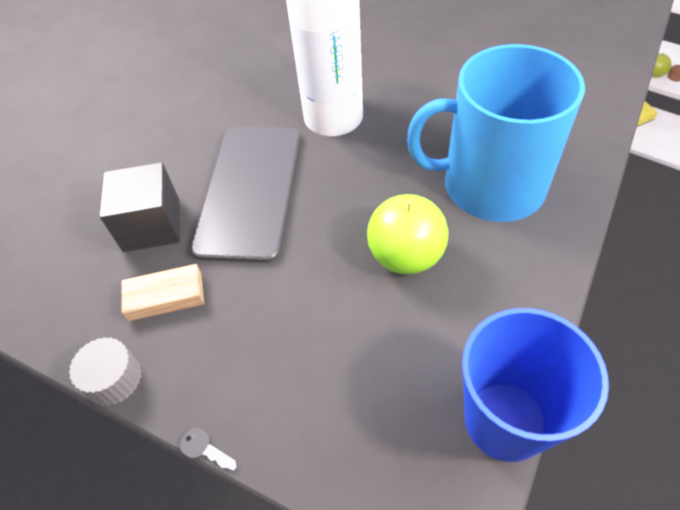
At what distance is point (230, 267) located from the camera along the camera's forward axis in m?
0.470

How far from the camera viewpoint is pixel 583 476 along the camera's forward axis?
119.7cm

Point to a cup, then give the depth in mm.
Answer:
[529, 383], 380 mm

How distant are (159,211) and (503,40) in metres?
0.426

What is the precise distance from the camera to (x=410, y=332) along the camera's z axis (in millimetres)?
425

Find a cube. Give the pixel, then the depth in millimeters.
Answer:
[140,207], 448 millimeters

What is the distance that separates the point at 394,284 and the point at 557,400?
0.493 ft

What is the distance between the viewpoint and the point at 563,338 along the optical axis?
333 millimetres

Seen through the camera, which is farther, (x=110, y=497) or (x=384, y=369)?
(x=110, y=497)

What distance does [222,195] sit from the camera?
19.92 inches

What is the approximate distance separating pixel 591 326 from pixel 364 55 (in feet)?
3.470

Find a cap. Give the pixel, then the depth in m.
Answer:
[105, 371], 0.393 m

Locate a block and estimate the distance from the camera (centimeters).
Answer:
(161,292), 44.1 centimeters

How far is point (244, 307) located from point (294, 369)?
69mm

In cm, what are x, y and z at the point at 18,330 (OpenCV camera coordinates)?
(-25.9, 6.0, 44.8)

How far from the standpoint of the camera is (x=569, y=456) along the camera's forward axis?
1222mm

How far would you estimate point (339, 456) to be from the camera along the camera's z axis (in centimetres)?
37.6

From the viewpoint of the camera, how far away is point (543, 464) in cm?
121.6

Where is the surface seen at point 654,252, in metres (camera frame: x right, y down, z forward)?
(0.852, -0.006, 1.508)

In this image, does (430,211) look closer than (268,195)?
Yes

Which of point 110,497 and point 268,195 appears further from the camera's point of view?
point 110,497
